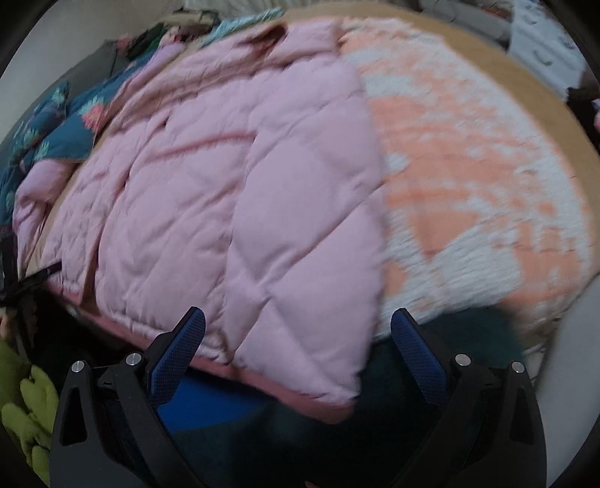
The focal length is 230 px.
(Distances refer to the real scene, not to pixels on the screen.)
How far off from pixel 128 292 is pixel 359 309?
6.70 inches

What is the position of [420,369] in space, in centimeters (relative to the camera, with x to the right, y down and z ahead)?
(4.9, 4.9, 7.3)

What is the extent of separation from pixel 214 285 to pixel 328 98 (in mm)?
168

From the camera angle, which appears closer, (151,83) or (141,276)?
(141,276)

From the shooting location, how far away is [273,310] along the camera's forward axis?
115 millimetres

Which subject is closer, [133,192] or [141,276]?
[141,276]

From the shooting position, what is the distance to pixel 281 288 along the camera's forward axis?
114 mm

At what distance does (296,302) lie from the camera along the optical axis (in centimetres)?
11.1

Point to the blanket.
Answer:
(468, 180)

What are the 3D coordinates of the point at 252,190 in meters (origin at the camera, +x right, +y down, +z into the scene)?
(-0.028, -0.033, 0.134)

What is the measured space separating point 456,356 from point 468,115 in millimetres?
240

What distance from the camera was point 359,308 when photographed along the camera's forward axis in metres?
0.106

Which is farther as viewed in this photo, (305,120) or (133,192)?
(133,192)

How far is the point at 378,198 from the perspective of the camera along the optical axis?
0.420 ft

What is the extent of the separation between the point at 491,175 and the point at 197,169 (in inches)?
9.29

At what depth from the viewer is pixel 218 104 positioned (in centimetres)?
22.6

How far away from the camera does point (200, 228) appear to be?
133mm

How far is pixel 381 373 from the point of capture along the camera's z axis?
10.0 cm
